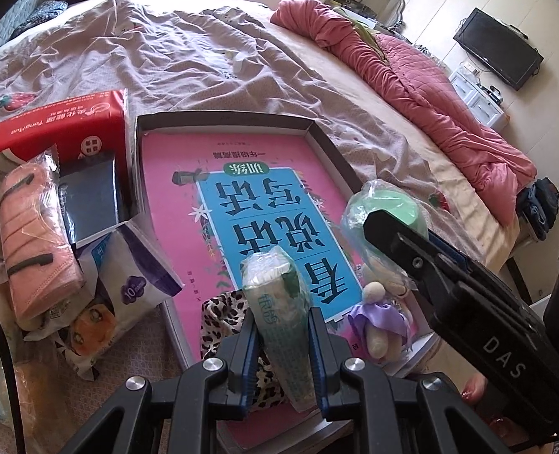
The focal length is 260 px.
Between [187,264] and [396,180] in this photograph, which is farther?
[396,180]

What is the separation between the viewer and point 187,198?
0.215 m

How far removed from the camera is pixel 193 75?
355mm

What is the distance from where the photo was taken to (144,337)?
14.5 cm

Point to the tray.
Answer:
(332, 153)

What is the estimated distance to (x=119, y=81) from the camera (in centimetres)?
29.6

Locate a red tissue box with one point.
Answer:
(44, 128)

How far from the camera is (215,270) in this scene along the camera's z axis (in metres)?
0.188

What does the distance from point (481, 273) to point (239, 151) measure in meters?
0.254

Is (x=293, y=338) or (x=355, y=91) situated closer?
(x=293, y=338)

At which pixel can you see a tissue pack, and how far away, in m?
[278, 291], 0.102 m

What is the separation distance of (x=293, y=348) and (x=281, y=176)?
0.675ft

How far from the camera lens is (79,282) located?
0.091 metres

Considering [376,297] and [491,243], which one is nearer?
[376,297]

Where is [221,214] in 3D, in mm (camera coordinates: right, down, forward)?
(-50, -11, 219)

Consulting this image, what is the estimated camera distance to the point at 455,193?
0.495 metres

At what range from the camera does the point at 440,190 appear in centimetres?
41.9

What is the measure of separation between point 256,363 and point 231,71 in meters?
0.503

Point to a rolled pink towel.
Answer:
(34,250)

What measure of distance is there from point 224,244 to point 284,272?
0.108 meters

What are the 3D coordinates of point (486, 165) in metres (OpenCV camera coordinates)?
(0.657, -0.216, 0.606)
